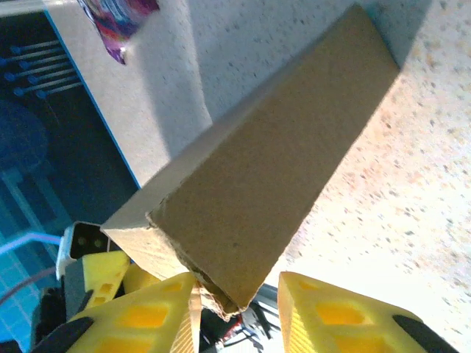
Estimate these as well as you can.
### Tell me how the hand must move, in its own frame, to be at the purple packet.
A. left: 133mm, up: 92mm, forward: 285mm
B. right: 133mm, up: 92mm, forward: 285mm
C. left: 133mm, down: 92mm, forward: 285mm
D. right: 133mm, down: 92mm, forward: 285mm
A. left: 133mm, up: 92mm, forward: 285mm

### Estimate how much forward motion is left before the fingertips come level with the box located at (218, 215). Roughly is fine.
9mm

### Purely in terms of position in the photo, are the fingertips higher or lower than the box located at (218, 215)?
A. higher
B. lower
B. lower

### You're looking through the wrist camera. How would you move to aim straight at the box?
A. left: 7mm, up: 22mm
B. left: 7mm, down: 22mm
A. left: 7mm, up: 22mm

